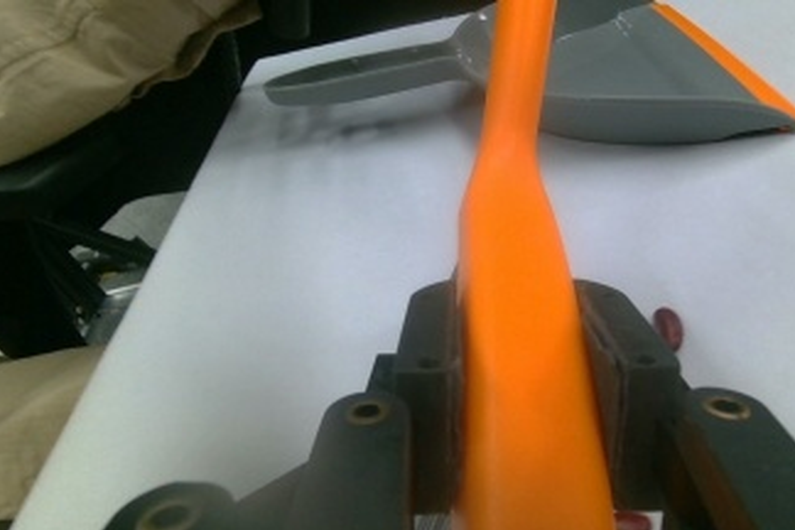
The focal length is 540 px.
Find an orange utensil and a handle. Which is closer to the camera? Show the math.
Orange utensil: pixel (533, 521), depth ≈ 6.9 cm
Handle: pixel (376, 74), depth ≈ 27.7 cm
Depths: 6.9 < 27.7
Closer to the camera: orange utensil
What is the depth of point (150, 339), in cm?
21.3
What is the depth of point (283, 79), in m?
0.287
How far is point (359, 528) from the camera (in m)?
0.051
